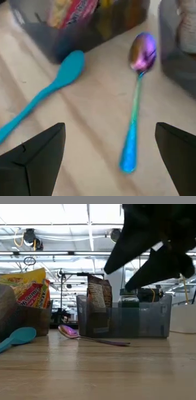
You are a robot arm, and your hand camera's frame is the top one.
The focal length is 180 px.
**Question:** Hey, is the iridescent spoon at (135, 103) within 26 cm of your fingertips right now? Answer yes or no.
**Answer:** yes

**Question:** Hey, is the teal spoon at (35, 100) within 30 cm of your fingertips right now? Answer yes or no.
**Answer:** yes

